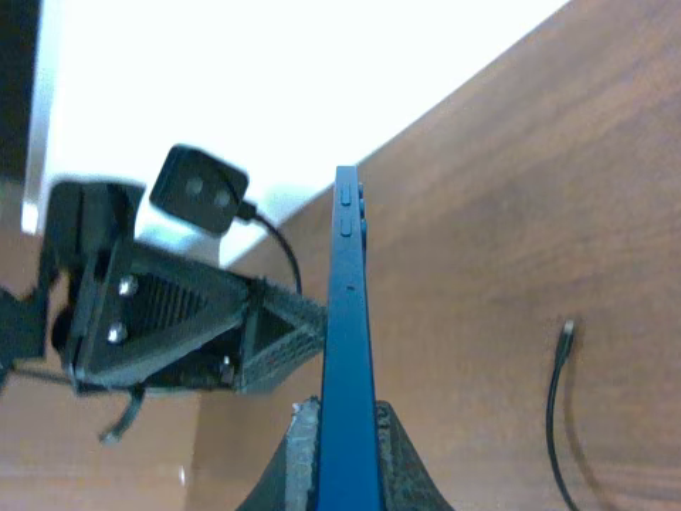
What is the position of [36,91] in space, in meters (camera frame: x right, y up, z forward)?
(-0.368, 0.199, 0.566)

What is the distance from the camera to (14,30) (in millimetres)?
537

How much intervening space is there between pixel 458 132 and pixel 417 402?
0.28 metres

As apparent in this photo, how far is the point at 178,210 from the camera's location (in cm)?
26.0

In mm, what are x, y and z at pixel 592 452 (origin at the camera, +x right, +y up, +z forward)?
(163, -127, 291)

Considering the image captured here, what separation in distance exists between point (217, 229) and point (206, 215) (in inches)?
0.43

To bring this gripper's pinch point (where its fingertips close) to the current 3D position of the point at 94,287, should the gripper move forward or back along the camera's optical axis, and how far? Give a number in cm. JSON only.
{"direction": "forward", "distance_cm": 12.2}

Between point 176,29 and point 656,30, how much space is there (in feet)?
1.40

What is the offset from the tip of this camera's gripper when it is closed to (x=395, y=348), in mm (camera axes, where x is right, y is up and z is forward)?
(55, -63, 387)

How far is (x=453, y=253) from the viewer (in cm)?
44.7

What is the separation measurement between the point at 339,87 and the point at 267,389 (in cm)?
38.2

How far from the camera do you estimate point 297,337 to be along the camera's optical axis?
235 millimetres

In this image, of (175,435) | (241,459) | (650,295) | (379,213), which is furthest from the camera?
(175,435)

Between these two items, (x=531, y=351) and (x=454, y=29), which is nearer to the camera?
(x=531, y=351)

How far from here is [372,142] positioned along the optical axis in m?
0.61

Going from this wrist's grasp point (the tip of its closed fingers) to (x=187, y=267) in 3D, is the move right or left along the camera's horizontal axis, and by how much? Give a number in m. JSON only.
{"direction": "left", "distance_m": 0.069}

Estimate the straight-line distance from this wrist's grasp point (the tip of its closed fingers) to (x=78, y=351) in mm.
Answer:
165

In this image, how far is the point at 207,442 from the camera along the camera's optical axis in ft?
2.77

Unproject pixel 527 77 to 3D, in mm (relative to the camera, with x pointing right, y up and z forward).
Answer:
(175, 166, 422)

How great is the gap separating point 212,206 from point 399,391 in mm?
284

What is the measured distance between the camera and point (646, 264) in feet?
0.96

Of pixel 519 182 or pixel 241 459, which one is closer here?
pixel 519 182

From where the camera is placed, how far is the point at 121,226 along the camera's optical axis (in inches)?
11.09

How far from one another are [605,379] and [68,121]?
665mm

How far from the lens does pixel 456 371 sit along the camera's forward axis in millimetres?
404

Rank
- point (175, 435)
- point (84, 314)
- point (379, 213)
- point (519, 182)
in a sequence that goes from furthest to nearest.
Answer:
point (175, 435)
point (379, 213)
point (519, 182)
point (84, 314)
